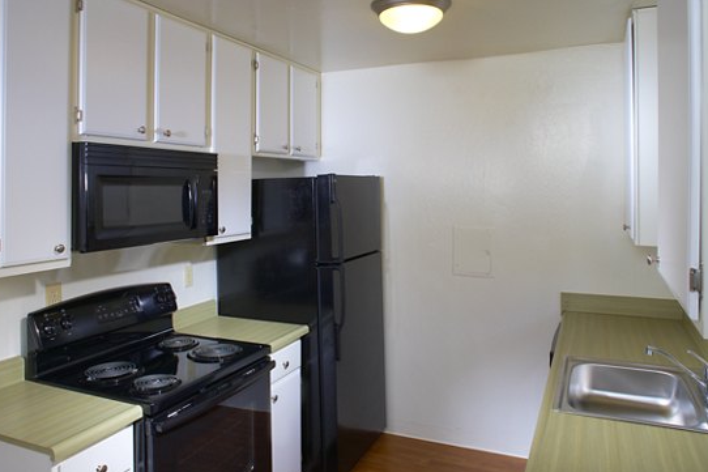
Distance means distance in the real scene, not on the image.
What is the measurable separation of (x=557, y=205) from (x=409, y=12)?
4.74 feet

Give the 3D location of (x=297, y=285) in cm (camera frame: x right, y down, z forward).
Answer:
(-30, 27, 284)

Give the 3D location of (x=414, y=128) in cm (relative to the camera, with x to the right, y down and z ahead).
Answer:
(38, -66, 331)

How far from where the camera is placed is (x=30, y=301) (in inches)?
80.0

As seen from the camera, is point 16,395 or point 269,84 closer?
point 16,395

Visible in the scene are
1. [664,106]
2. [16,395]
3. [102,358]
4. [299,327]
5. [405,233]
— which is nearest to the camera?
[664,106]

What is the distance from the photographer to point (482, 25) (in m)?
2.51

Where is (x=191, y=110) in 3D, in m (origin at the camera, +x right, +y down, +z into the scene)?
(-0.72, -0.55, 2.36)

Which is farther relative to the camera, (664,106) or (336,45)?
(336,45)

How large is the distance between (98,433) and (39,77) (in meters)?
1.14

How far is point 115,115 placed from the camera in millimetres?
1996

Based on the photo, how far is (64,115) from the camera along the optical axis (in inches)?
71.3

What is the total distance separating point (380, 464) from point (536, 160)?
197cm

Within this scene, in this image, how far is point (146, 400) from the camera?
5.95 ft

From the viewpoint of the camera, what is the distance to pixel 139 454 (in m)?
1.79

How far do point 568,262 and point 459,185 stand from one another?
0.77 metres

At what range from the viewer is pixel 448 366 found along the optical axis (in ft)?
10.8

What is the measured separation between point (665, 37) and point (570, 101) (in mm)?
1630

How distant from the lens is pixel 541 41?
9.16 feet

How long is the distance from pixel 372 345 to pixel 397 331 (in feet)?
0.80

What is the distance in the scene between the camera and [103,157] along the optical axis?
6.28 ft

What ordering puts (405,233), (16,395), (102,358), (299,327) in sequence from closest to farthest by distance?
(16,395) < (102,358) < (299,327) < (405,233)

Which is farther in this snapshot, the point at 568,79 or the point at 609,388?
the point at 568,79
